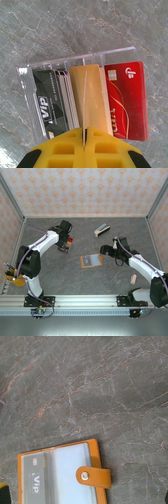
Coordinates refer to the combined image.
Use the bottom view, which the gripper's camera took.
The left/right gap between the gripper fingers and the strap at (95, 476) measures 10 mm right.
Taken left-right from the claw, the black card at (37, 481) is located 75 mm left.
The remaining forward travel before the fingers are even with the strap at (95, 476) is 71 mm.
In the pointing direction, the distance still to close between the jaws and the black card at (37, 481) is 113 mm.
